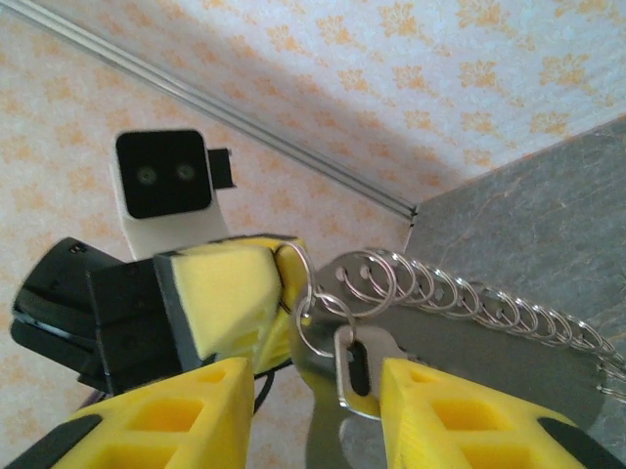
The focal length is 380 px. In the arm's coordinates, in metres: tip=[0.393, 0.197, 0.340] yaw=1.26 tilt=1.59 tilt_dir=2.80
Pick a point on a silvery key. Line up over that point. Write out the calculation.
Silvery key: pixel (357, 370)
Going straight down, the gripper lands at: (350, 388)
Error right in the picture ≈ -0.002 m
Error up in the picture ≈ 0.010 m
Picture right, in the arm's axes = (cos(yaw), sin(yaw)) = (cos(1.26), sin(1.26)) = (0.306, 0.952)
Picture up, in the arm's axes = (-sin(yaw), cos(yaw)) = (-0.952, 0.306)
Move = error right · picture right + error up · picture up = -0.002 · (0.306, 0.952) + 0.010 · (-0.952, 0.306) = (-0.010, 0.001) m
Goal = tip + move = (0.393, 0.197) + (-0.010, 0.001) = (0.383, 0.198) m
Length of the move = √((-0.010)² + 0.001²) = 0.010 m
Lined up before the move (within 0.02 m)? 0.010 < 0.02, so yes
